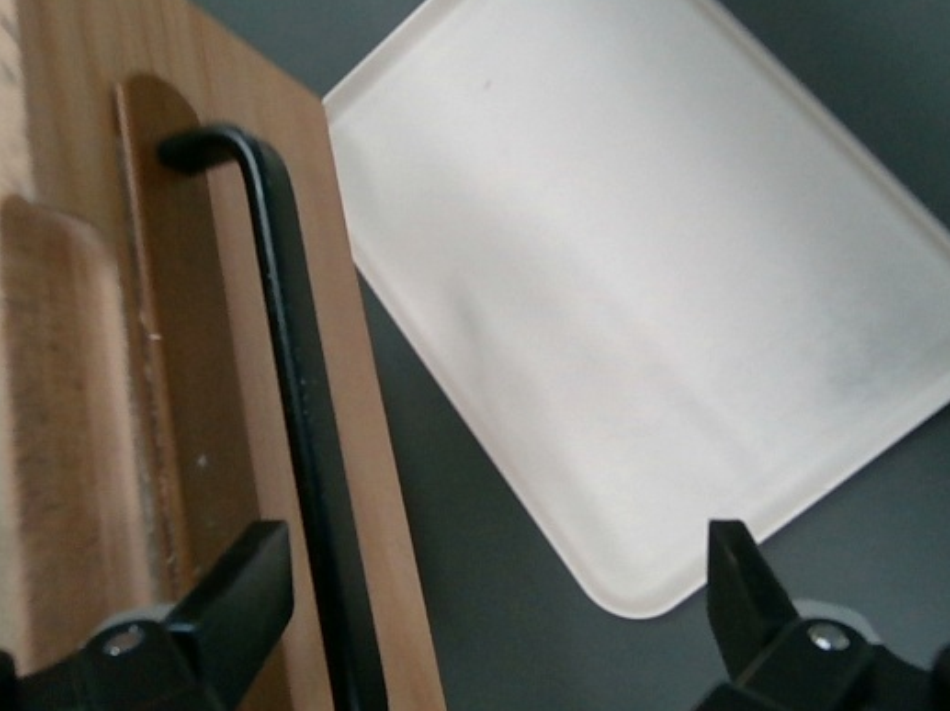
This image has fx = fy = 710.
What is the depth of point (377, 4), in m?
0.48
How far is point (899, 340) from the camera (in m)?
0.37
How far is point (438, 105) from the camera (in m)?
0.46
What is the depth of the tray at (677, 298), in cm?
41.7
